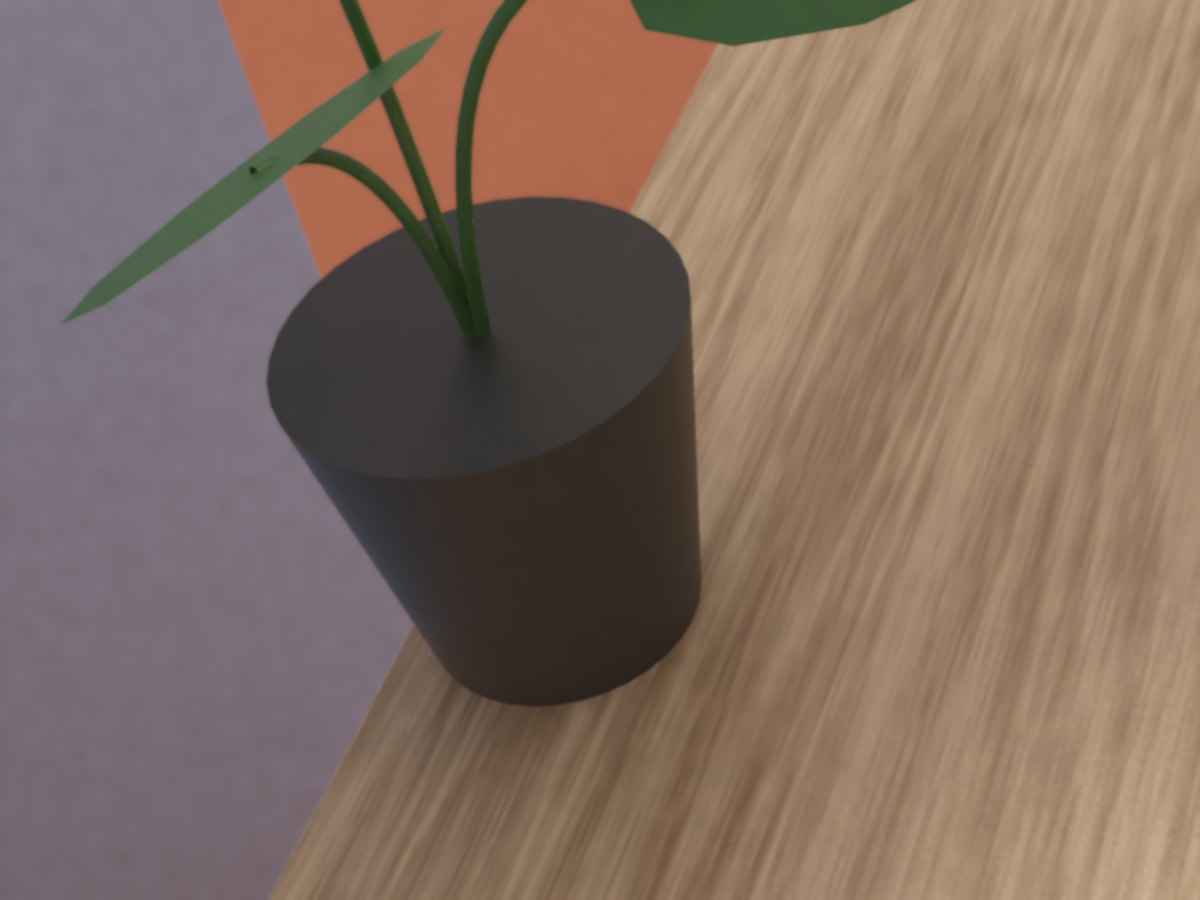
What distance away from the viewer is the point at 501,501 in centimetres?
58.4

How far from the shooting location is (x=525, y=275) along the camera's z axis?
2.061 feet

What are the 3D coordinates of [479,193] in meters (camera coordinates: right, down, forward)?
(-0.106, -0.225, 2.182)

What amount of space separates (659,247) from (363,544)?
106 millimetres

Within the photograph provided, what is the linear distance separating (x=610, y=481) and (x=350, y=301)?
91 mm

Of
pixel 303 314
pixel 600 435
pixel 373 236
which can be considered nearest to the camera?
pixel 600 435

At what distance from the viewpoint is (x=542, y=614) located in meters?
0.619

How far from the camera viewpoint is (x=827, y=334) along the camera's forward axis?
0.740 metres

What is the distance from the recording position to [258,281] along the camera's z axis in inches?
42.14

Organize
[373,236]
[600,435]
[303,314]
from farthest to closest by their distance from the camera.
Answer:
[373,236] → [303,314] → [600,435]

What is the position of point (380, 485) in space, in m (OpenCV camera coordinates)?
(-0.052, 0.008, 0.585)

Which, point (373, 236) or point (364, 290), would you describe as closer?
point (364, 290)

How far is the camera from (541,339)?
0.607 meters

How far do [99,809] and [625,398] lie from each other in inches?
18.84

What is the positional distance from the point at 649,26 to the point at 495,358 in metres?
0.139

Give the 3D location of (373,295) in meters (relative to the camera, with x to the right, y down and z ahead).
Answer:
(-0.058, -0.040, 0.636)

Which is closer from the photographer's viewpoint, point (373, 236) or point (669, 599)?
point (669, 599)

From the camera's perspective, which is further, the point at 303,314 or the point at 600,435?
the point at 303,314

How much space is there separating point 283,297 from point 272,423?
0.056 metres

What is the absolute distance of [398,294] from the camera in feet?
2.081

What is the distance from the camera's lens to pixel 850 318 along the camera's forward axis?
74.3cm

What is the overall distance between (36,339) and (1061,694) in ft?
1.514

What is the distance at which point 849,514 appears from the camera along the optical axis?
2.231 feet
